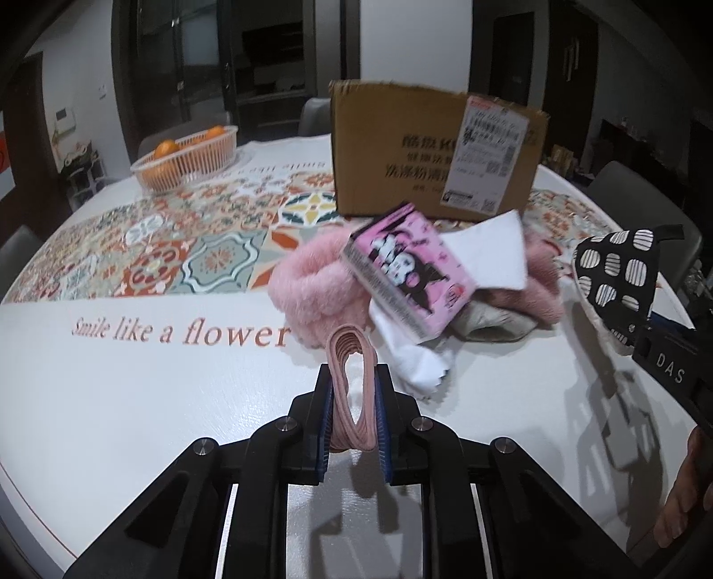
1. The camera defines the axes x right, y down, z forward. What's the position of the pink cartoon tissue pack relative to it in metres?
(0.024, -0.023, 0.140)
